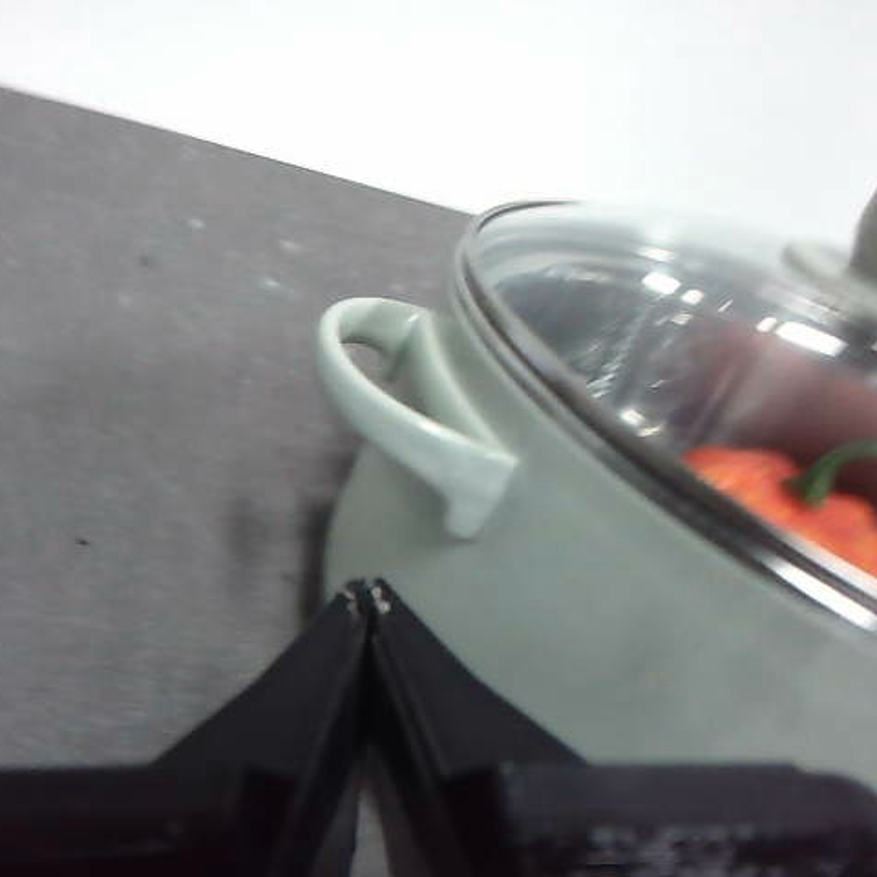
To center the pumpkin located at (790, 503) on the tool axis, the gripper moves 148 mm to the right and 51 mm down.
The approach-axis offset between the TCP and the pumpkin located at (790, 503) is 150 mm.
